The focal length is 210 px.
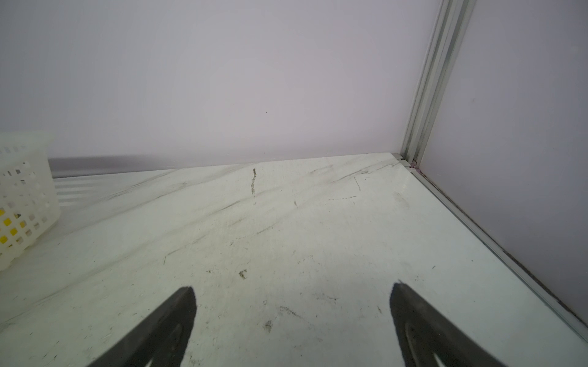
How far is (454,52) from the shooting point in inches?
13.10

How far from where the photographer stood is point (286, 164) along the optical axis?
0.40 m

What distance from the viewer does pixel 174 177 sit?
0.37 metres

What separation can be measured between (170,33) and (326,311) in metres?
0.40

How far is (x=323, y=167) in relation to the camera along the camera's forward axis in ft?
1.26

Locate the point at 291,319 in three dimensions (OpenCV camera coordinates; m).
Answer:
(0.001, 0.119, 0.185)

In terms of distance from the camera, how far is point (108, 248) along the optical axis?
0.25m

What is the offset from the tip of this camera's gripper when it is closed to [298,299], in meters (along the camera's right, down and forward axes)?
(0.009, 0.059, 0.104)

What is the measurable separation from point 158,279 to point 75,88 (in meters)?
0.33

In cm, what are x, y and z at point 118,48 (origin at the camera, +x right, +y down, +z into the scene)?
(-25.7, -18.2, 30.9)

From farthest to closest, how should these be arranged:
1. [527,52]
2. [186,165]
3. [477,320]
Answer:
1. [186,165]
2. [527,52]
3. [477,320]

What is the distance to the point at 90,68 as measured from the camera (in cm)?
31.7

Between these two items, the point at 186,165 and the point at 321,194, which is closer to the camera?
the point at 321,194

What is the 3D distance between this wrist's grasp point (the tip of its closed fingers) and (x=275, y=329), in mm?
112

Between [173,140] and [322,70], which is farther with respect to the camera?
[173,140]

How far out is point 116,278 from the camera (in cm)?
21.8

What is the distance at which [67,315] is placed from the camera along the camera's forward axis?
190mm

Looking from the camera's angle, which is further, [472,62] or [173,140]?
[173,140]

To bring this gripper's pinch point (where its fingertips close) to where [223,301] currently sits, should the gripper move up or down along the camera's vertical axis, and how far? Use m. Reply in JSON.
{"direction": "down", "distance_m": 0.061}

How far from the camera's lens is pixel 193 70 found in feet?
1.10

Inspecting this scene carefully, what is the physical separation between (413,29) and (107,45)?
0.48 metres

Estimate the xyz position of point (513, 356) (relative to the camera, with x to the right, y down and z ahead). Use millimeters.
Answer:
(175, 131, 162)

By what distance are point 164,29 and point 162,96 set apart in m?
0.09

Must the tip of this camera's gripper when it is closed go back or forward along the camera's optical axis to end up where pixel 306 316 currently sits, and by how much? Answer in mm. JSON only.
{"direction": "forward", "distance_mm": 92}

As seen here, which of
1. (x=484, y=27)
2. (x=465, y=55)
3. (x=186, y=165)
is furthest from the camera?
(x=186, y=165)

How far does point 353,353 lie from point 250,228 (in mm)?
163

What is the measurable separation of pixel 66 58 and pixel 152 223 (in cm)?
27.1
